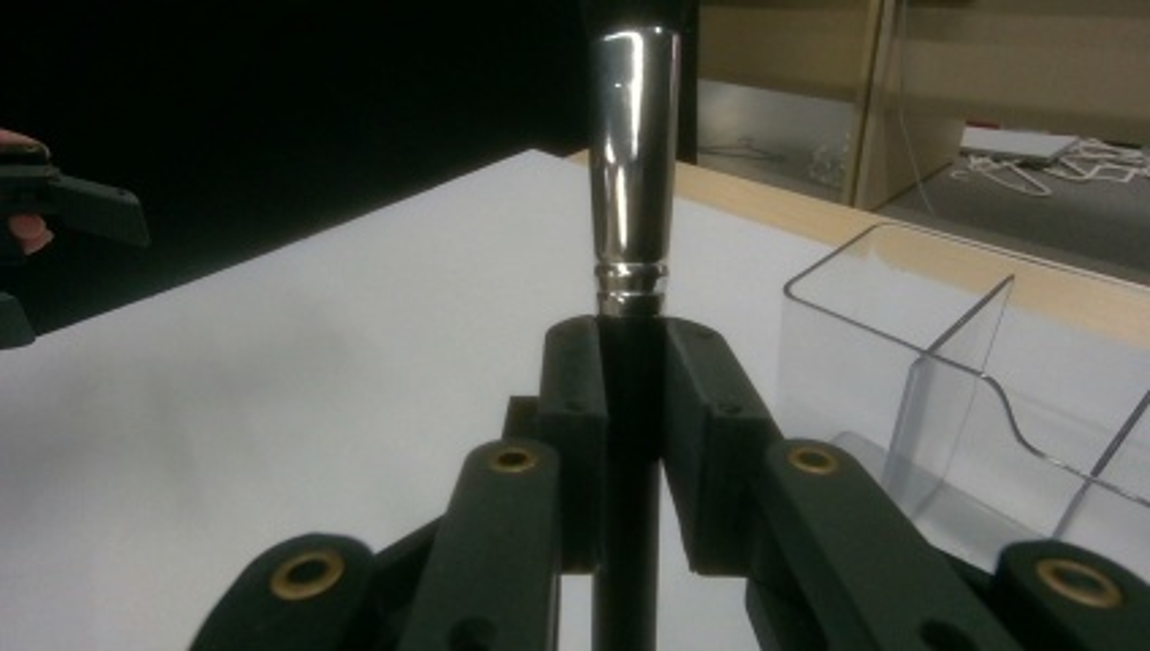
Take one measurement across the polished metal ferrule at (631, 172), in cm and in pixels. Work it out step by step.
Physical size: about 1.2 cm
Endpoints: (592, 171), (670, 173)
Size in pixels = sqrt((670 - 592)^2 + (173 - 171)^2) = 78 px
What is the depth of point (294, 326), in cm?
40.3
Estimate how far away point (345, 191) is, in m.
0.761
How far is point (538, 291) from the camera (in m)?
0.393
